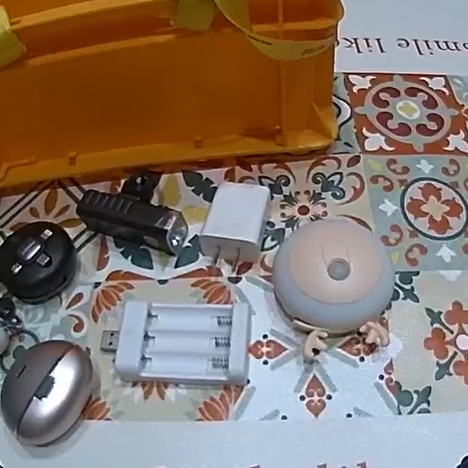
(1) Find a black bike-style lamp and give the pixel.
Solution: (130,217)
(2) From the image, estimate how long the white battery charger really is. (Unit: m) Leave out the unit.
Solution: 0.076
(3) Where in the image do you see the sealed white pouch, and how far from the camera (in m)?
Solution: can't see any sealed white pouch
